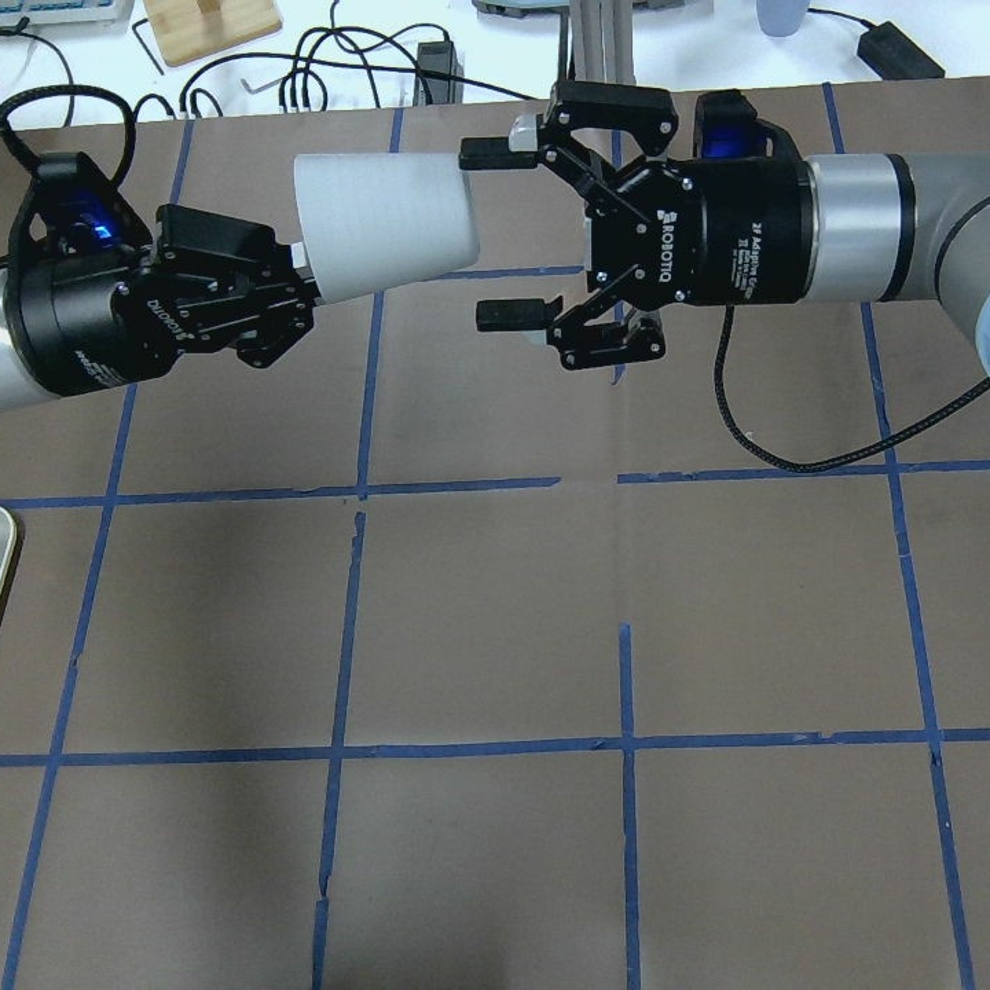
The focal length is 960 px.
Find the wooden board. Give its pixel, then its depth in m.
(184, 30), 1.262 m
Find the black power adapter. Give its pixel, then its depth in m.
(894, 55), 1.153 m
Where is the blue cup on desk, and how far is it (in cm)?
(778, 18), 118.7 cm
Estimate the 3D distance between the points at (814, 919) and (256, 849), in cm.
43.9
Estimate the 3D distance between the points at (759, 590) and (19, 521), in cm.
68.8
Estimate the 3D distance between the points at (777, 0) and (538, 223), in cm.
44.5
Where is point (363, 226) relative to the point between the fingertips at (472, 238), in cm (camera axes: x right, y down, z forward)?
-5.1, 0.0, -2.2
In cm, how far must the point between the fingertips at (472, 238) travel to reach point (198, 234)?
13.9
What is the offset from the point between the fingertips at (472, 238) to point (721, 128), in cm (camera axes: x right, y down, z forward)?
13.4, -7.0, 3.3
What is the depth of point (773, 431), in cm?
89.9
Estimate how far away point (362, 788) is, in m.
0.781
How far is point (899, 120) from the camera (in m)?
1.041
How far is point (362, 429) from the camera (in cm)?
91.9
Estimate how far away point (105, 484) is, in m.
0.908
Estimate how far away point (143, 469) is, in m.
0.913
